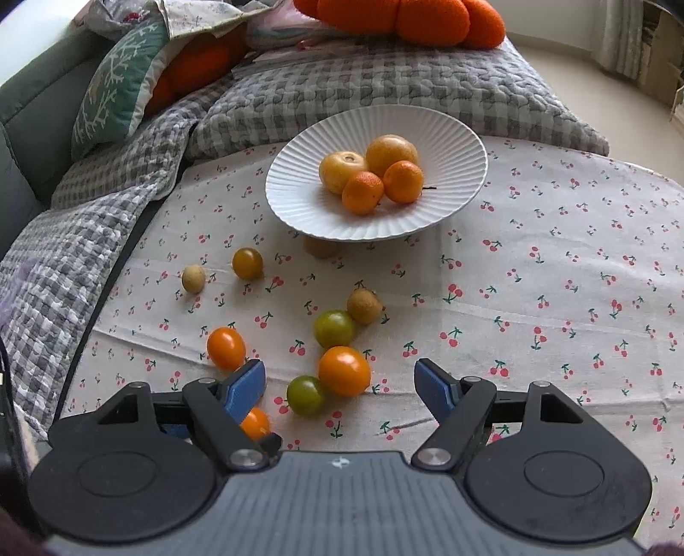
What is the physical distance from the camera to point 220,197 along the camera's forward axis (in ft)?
1.216

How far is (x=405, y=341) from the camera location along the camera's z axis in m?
0.222

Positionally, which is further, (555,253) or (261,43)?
(261,43)

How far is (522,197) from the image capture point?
272 millimetres

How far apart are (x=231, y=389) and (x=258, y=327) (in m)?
0.166

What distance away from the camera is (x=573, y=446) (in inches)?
1.96

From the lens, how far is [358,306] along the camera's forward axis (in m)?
0.225

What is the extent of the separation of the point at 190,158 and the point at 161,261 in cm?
20.7

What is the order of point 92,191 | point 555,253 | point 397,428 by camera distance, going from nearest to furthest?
1. point 397,428
2. point 555,253
3. point 92,191

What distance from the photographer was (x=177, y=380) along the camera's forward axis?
248mm

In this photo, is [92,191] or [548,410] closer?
[548,410]

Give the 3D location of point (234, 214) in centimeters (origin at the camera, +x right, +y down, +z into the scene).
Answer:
(-12.2, -8.7, 34.6)

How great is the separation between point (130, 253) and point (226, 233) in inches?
6.60

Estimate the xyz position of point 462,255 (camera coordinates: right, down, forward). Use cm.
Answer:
(10.2, -2.9, 24.9)

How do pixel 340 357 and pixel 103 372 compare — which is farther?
pixel 103 372

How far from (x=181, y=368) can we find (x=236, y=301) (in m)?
0.080

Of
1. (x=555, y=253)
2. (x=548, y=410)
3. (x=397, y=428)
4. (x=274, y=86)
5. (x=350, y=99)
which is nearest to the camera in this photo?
(x=548, y=410)

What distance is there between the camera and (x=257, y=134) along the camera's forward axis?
0.397 m

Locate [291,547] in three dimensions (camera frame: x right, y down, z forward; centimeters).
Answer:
(-0.7, 3.8, 3.5)

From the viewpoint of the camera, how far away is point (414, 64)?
13.18 inches

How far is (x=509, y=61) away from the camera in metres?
0.327

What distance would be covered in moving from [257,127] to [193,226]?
0.539 ft

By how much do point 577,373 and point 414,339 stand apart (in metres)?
0.130
